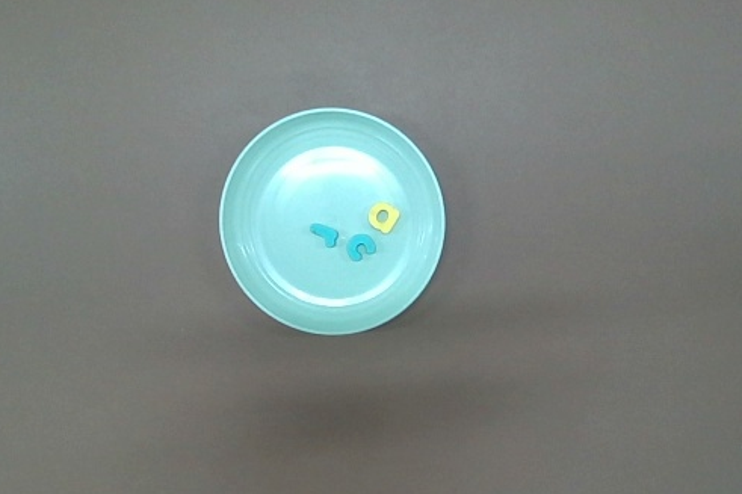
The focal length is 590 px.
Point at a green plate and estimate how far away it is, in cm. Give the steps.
Location: (309, 250)
Opposite edges: (331, 109), (331, 334)
Span in pixels = 334 − 109 = 225 px
True span ≈ 19.7 cm
Depth = focal length × true span / span in pixels = 590 × 19.7 / 225 = 51.7 cm
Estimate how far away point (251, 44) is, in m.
0.51
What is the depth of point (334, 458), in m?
0.58
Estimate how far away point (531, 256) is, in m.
0.54
